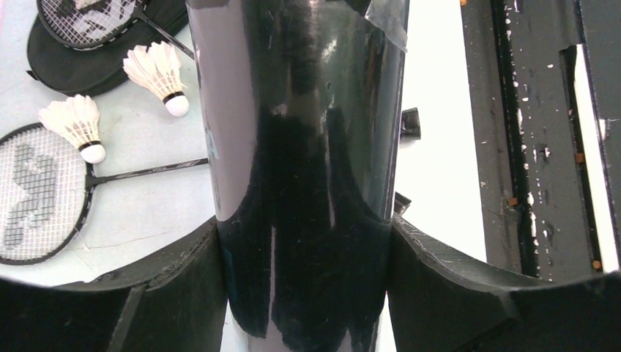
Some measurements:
1. An arrow in the image starts at the glossy black tube and ends at the shuttlecock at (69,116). Ignoring vertical movement, which way does it point, left or right?
A. right B. left
B
2. Which side edge of the image, left or right, would the shuttlecock reach if pushed sideways along the longest route out?
A. left B. right
B
